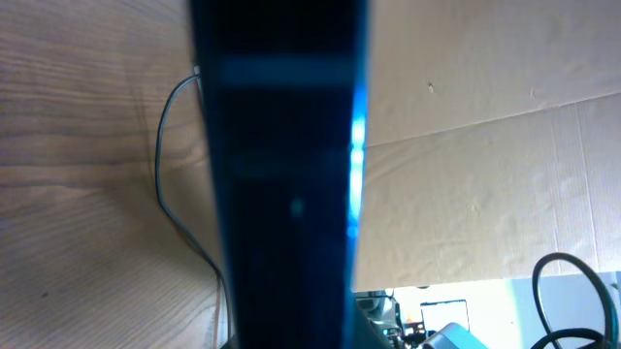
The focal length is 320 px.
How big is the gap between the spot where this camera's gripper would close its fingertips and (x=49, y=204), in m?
0.24

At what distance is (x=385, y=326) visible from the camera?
2.30 metres

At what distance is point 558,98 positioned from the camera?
0.72 meters

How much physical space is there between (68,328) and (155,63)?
0.950 feet

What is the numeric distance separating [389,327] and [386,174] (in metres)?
1.86

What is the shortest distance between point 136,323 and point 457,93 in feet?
2.60

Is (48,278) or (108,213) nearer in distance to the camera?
(48,278)

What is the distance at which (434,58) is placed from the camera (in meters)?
0.78

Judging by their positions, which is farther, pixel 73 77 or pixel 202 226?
pixel 202 226

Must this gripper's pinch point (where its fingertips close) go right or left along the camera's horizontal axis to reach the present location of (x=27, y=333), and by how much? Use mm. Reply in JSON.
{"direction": "left", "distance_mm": 188}

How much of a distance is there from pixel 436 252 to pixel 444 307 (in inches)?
81.87

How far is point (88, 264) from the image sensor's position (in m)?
0.25

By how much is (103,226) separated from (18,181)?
71mm

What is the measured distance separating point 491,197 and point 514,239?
0.12 meters

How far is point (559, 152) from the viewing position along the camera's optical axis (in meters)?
0.74

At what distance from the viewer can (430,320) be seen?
261.9 cm

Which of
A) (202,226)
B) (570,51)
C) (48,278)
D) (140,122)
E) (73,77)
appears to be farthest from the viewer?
(570,51)

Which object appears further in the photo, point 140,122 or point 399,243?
point 399,243

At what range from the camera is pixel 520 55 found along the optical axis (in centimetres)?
72.7

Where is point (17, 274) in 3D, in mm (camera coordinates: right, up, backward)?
(-196, -66, -208)

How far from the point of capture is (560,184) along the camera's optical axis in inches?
29.33

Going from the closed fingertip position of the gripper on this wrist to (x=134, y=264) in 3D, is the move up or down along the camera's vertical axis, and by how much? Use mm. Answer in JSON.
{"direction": "down", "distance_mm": 51}

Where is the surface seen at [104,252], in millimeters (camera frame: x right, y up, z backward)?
(-180, -67, -269)

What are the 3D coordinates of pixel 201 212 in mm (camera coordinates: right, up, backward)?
(-144, -49, -408)

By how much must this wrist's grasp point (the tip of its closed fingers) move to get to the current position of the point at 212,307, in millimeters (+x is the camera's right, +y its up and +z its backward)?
(-124, -132, -297)

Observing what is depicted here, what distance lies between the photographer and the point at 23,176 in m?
0.22

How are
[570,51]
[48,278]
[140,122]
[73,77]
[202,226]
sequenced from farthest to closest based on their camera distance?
[570,51], [202,226], [140,122], [73,77], [48,278]
